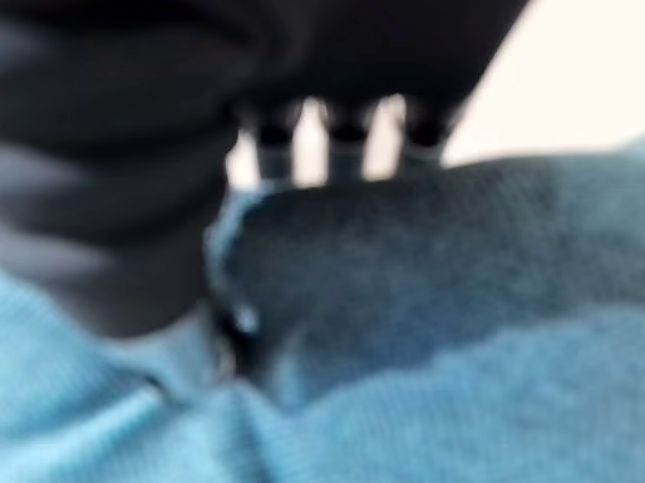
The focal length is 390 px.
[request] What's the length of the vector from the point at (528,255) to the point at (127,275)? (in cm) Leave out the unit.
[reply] 8.8
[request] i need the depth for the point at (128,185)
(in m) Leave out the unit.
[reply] 0.052
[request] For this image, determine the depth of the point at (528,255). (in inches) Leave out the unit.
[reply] 3.8
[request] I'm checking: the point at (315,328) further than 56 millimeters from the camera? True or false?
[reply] true
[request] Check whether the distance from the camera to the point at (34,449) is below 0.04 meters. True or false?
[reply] false
